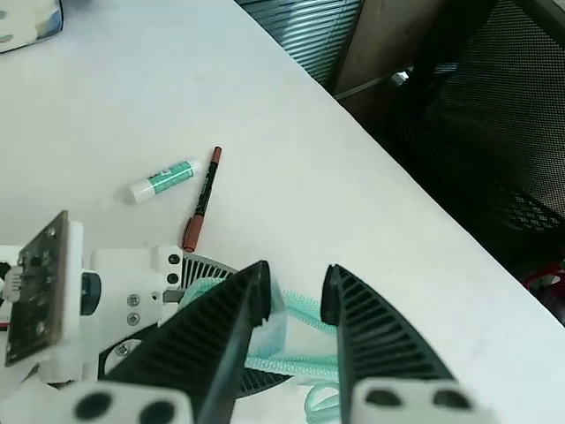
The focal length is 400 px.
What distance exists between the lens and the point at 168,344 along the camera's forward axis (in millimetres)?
92

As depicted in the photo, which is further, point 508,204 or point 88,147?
point 508,204

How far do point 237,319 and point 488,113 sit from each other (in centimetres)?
64.9

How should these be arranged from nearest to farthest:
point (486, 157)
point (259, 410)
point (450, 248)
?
point (259, 410) → point (450, 248) → point (486, 157)

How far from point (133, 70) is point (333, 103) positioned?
249 mm

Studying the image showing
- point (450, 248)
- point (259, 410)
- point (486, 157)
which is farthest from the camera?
point (486, 157)

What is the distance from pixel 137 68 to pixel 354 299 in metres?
0.443

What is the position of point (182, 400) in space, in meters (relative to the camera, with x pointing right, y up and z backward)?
(-0.020, -0.035, -0.074)

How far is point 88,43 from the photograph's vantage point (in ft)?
1.506

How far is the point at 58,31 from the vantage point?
17.68 inches

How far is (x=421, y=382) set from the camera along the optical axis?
0.261ft

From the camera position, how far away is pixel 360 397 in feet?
0.247

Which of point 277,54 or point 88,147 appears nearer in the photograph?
point 88,147

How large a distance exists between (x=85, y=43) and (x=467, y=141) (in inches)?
23.12

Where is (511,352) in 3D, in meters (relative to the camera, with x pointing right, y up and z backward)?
(0.239, -0.151, -0.432)

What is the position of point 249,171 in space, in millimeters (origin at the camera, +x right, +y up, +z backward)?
(-45, 45, -439)

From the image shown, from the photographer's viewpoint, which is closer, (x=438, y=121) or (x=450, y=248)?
(x=450, y=248)

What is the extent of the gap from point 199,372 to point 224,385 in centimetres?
1.0

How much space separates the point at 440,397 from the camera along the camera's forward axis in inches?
2.97

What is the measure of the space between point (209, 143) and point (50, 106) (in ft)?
0.529

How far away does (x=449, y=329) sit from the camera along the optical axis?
0.422m

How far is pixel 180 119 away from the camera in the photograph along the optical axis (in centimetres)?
44.6

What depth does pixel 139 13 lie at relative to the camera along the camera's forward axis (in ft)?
1.656
